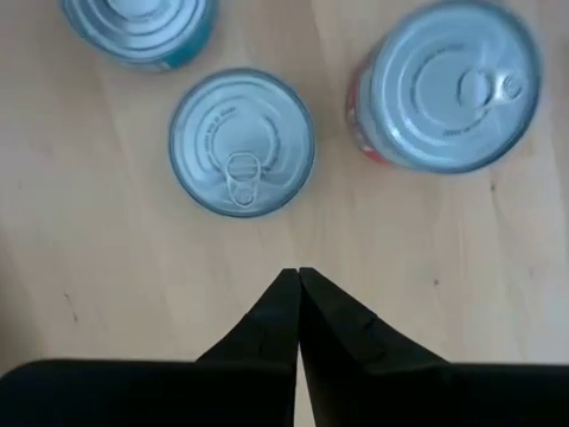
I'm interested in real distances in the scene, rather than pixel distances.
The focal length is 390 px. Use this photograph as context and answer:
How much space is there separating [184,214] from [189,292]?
56 millimetres

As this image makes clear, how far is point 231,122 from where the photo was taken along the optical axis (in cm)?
22.3

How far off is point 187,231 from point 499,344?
24.1cm

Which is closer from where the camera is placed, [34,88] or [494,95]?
[494,95]

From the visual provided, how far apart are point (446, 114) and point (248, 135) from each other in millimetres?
107

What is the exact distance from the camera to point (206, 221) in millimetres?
260

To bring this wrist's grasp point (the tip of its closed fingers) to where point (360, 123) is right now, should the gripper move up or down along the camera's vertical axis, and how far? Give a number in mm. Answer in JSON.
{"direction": "up", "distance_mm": 72}

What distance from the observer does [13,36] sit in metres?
0.23

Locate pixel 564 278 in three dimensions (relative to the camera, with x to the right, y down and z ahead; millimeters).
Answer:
(201, 47, 284)

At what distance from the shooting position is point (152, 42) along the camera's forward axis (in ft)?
0.70

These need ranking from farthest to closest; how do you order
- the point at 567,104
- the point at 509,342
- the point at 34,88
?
the point at 509,342 → the point at 567,104 → the point at 34,88

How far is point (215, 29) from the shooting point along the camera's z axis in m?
0.24

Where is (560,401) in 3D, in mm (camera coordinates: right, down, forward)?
(25, 17, 36)

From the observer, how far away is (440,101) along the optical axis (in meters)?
0.20

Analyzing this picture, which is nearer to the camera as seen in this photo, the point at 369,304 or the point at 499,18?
the point at 499,18

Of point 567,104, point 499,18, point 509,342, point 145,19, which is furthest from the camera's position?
point 509,342

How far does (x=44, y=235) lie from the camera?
253 mm

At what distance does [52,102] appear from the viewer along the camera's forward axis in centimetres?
24.2

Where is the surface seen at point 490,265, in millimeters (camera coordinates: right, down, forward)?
(145, 37, 278)

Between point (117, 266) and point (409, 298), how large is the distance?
0.678 ft

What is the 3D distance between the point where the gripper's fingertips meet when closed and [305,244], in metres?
0.16

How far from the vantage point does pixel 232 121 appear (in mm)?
223

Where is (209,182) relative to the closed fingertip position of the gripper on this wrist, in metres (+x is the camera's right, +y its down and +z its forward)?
(-0.050, -0.039, 0.118)

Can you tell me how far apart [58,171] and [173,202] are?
79 mm

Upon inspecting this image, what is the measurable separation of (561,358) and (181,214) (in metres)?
0.30

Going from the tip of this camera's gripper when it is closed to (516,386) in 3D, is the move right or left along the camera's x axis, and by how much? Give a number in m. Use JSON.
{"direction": "right", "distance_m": 0.017}
